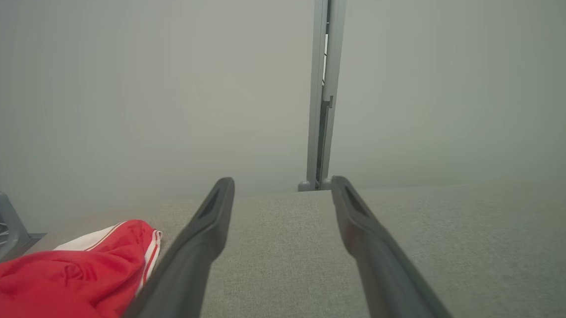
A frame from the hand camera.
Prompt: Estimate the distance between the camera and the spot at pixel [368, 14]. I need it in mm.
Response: 603 mm

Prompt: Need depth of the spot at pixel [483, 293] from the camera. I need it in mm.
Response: 250 mm

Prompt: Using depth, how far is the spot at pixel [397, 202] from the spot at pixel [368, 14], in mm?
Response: 472 mm

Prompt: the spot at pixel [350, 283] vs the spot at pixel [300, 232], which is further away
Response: The spot at pixel [300, 232]

